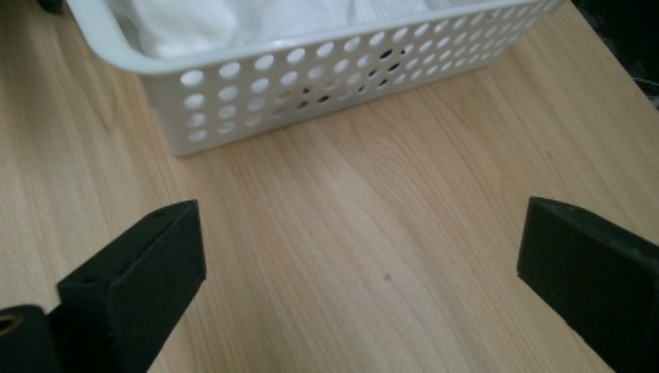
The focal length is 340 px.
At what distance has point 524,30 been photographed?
0.805 ft

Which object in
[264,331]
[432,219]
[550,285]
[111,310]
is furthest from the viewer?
[432,219]

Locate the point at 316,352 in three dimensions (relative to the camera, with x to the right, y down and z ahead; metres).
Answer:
(-0.006, 0.084, 0.171)

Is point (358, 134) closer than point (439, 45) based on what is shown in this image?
No

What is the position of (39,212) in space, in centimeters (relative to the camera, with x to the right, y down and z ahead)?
(-13.7, 1.2, 15.9)

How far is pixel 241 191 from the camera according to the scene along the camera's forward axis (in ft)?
0.626

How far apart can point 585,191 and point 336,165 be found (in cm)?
21.3

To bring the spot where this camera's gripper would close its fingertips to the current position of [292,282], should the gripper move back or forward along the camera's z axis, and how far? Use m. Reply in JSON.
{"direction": "forward", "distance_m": 0.068}

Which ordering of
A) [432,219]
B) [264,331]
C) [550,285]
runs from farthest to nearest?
[432,219], [264,331], [550,285]

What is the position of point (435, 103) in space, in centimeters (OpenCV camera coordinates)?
(8.3, -6.4, 26.1)

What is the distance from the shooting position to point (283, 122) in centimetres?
20.1

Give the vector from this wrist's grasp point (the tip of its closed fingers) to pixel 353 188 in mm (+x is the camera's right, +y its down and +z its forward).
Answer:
(7, -5, 100)

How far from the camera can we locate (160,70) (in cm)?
11.1

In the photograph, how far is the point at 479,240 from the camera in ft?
0.739

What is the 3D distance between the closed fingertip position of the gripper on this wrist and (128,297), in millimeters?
71

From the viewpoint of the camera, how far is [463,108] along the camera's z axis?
0.268 meters

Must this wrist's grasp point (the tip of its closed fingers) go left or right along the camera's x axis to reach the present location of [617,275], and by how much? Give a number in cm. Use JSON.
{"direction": "right", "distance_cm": 4.6}

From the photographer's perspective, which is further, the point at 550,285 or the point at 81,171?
the point at 81,171

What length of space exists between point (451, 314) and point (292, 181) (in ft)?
0.404

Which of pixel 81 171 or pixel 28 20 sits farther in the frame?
pixel 28 20

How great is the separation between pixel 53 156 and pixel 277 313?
0.139 m

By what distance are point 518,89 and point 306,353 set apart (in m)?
0.278

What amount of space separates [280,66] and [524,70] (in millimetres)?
266

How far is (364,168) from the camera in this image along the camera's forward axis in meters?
0.220

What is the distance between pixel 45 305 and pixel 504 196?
27.4cm

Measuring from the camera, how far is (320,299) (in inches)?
7.14

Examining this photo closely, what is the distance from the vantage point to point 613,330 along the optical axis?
6.5cm
